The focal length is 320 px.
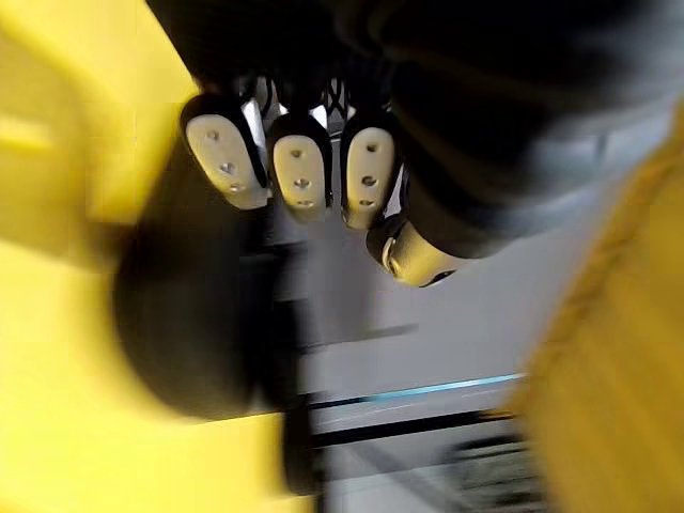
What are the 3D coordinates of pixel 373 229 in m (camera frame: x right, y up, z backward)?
(0.007, 0.012, -0.108)

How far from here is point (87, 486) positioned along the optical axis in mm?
104

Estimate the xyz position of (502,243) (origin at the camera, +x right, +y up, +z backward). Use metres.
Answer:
(0.029, 0.004, -0.063)

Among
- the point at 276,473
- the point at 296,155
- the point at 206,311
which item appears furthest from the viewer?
the point at 276,473

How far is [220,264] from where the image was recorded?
0.502 ft

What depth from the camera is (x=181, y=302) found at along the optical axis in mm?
133

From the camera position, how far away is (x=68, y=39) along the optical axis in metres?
0.11

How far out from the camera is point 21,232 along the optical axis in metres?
0.09

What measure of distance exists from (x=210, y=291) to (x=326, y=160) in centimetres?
9.2

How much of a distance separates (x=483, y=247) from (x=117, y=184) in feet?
0.43

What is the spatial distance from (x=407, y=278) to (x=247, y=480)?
268 mm

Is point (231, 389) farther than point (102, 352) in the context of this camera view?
Yes

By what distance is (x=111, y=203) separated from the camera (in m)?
0.12

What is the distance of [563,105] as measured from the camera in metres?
0.04

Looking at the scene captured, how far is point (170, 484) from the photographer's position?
0.495ft

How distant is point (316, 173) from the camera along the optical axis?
89mm

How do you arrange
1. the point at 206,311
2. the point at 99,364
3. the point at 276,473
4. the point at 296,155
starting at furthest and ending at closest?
the point at 276,473 → the point at 206,311 → the point at 99,364 → the point at 296,155

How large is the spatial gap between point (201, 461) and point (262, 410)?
52mm

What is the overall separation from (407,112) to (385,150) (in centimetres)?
2.3

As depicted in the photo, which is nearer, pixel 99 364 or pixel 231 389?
pixel 99 364

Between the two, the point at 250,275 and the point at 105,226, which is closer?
the point at 105,226

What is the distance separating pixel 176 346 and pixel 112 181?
0.224 feet

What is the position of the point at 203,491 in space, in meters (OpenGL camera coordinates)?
(-0.086, -0.131, -0.184)
